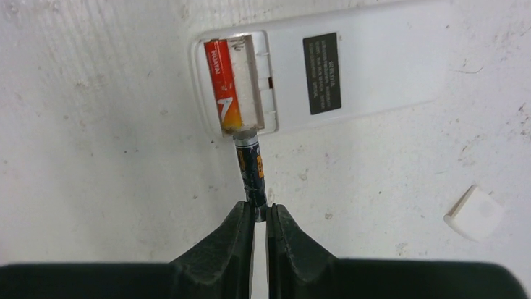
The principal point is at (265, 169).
> Where would the dark label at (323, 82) be in the camera's coordinate system (x right, y down, z forward)? Give x, y, z in cm.
(2.8, -4.2, 15.4)
